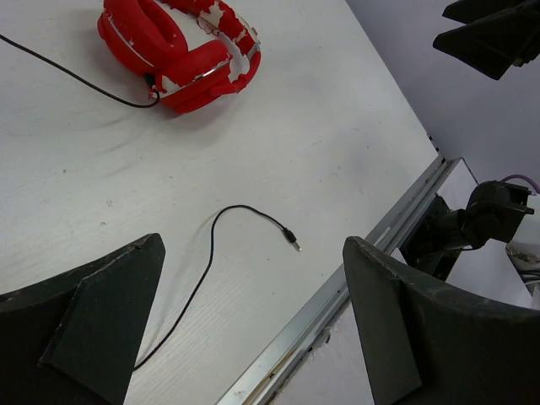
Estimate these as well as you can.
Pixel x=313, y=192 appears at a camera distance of 45 cm.
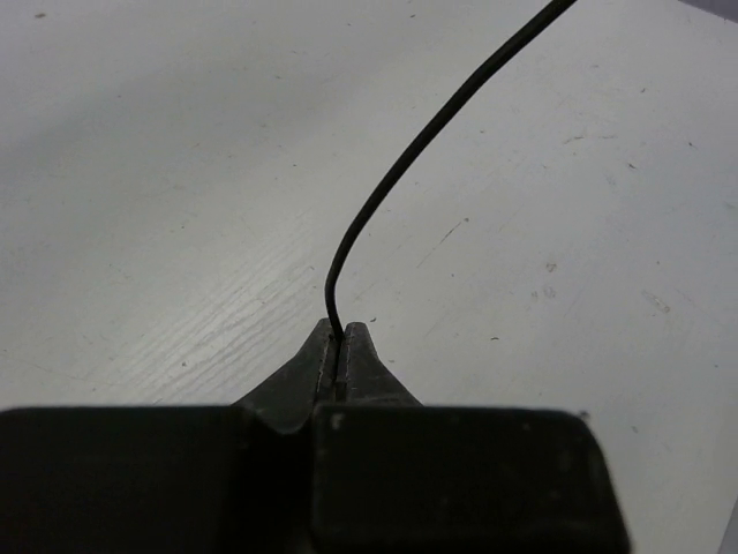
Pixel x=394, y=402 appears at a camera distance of 8 cm.
